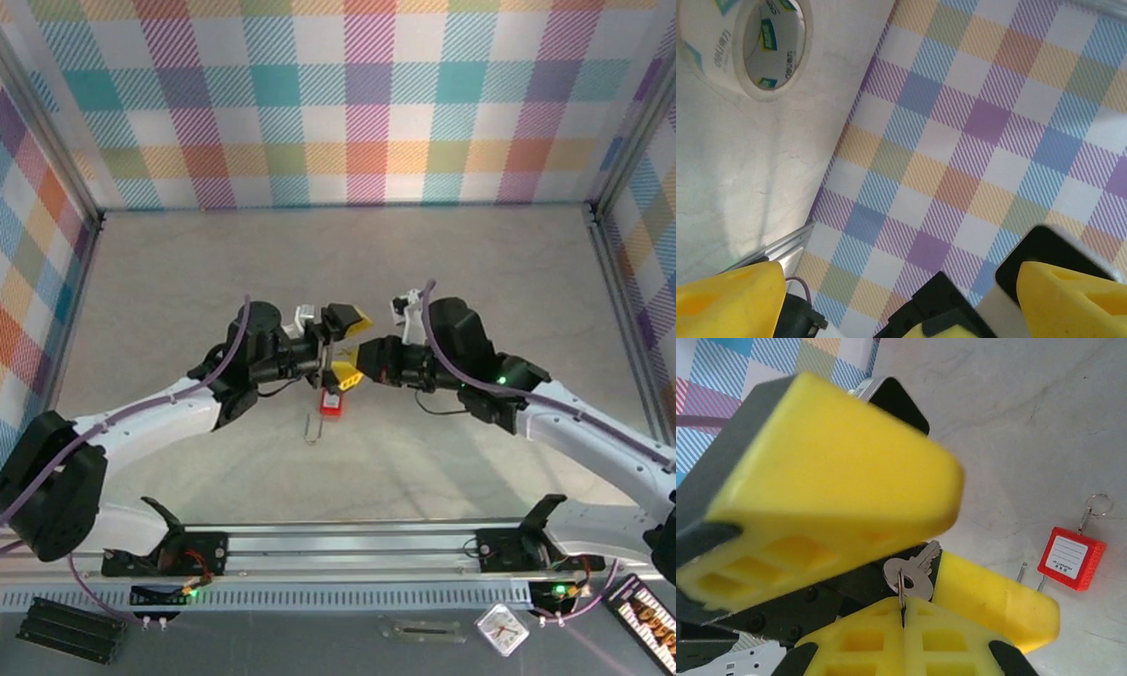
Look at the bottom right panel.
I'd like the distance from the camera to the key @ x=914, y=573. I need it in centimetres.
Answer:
14.2 centimetres
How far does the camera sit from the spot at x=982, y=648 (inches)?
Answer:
2.4 inches
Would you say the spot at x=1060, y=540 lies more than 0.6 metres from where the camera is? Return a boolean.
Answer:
false
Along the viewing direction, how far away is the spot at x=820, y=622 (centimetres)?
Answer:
11.0 centimetres
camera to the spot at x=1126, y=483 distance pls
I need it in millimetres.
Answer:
231 millimetres
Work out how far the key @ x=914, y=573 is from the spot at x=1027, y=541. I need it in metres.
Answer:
0.196 metres
